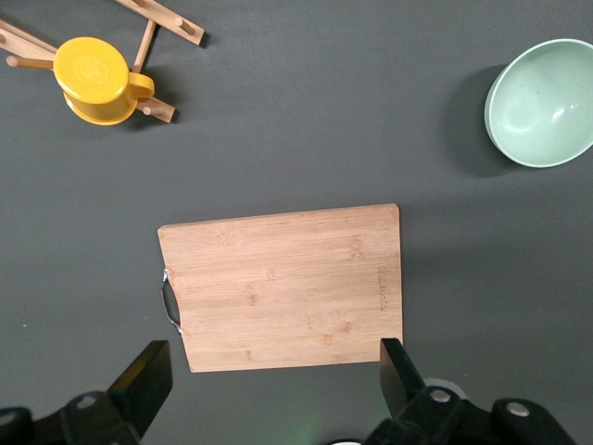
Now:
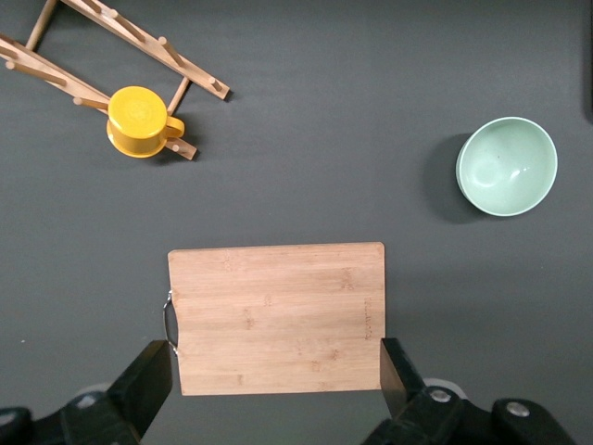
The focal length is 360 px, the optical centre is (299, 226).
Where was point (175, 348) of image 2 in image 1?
[178, 326]
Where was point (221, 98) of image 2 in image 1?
[196, 44]
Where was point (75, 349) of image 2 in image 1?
[77, 332]
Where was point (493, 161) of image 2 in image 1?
[531, 99]
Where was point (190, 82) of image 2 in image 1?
[157, 25]
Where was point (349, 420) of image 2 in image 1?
[366, 389]
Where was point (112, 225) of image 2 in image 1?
[94, 202]
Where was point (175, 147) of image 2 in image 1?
[146, 110]
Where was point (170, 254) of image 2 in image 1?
[159, 230]
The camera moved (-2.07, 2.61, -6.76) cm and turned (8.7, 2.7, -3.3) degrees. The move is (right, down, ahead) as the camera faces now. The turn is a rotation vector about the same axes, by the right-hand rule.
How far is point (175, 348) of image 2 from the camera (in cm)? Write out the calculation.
Match in image 1: (178, 326)
Lens distortion: small
Without the rotation = (178, 326) rotated by (-8.7, -2.7, 3.3) degrees = (144, 382)
Disparity in y = 382 - 348 = 34 px
Pixels from centre = 382 - 226 = 156 px
Depth = (focal length × move down - pixels from centre × move ahead) / disparity = (360 × 2.61 - 156 × (-6.76)) / 34 = (939.6 - (-1054.56)) / 34 = 1994.16 / 34 = 58.7 cm
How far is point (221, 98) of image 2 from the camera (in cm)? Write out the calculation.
Match in image 1: (196, 44)
Lens distortion: small
Without the rotation = (196, 44) rotated by (-8.7, -2.7, 3.3) degrees = (193, 101)
Disparity in x = 193 - 221 = -28 px
Pixels from centre = 193 - 299 = -106 px
Depth = (focal length × move right - pixels from centre × move ahead) / disparity = (360 × (-2.07) - (-106) × (-6.76)) / (-28) = (-745.2 - 716.56) / (-28) = -1461.76 / (-28) = 52.2 cm
